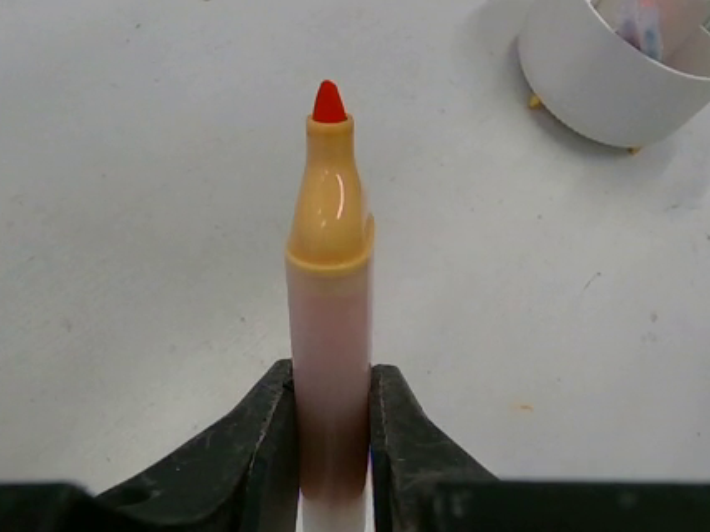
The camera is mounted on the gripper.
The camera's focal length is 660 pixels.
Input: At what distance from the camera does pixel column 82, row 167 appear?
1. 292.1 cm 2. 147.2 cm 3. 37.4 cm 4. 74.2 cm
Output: 3. 37.4 cm
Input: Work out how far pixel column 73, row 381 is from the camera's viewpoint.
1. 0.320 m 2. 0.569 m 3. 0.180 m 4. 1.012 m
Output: 1. 0.320 m
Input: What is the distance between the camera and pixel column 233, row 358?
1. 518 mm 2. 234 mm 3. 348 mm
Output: 3. 348 mm
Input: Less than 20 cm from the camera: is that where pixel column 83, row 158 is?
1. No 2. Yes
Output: 1. No
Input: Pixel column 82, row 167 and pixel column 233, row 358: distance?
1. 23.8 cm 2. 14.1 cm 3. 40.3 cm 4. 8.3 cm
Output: 2. 14.1 cm
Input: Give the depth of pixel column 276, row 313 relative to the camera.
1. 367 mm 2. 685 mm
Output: 1. 367 mm
